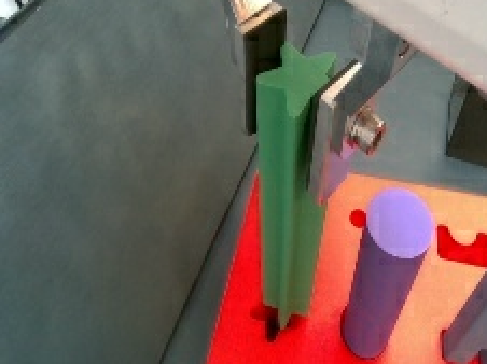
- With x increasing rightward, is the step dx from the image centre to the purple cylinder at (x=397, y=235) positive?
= yes
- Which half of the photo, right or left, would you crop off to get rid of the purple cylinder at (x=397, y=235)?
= right
